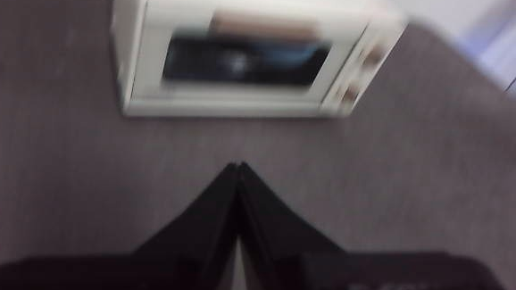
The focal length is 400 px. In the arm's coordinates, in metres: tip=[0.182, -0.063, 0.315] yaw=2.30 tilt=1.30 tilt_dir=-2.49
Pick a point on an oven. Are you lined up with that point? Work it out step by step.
Oven: at (248, 36)
Going straight down, the gripper lands: below the image
Offset right in the image ≈ 0.050 m
Offset up in the image ≈ 0.355 m
Image right, in the arm's axes = (cos(yaw), sin(yaw)) = (cos(2.30), sin(2.30)) = (-0.666, 0.746)
Image up, in the arm's axes = (-sin(yaw), cos(yaw)) = (-0.746, -0.666)
Move = offset right * image right + offset up * image up = 0.050 * (-0.666, 0.746) + 0.355 * (-0.746, -0.666) = (-0.298, -0.199) m
New position = tip + move = (0.182, -0.063) + (-0.298, -0.199) = (-0.116, -0.262) m
Distance to move = sqrt((-0.298)^2 + (-0.199)^2) = 0.358 m
Lined up (within 0.02 m)? 0.358 >= 0.02, so no
